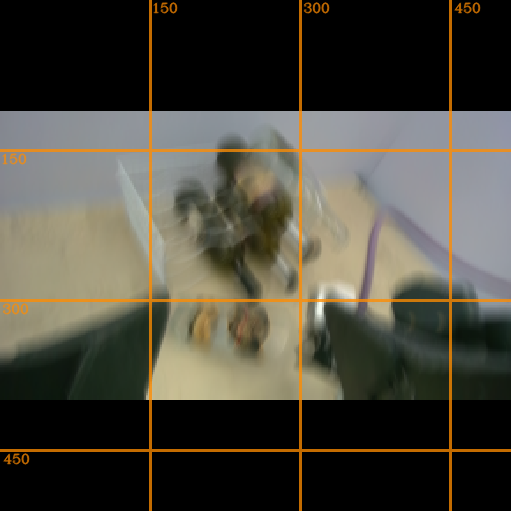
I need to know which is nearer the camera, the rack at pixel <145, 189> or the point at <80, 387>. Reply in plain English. The point at <80, 387> is nearer.
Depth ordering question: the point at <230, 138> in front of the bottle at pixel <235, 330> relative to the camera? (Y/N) N.
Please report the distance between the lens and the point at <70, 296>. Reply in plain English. Roughly 44.9 cm.
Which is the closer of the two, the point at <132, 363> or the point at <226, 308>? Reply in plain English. the point at <132, 363>
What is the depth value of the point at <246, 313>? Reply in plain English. I'd say 40.2 cm.
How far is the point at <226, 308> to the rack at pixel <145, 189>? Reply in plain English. About 29.8 cm.
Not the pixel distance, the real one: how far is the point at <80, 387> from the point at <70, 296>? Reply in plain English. 46.9 cm
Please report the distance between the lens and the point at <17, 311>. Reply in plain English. Somewhere near 41.4 cm.
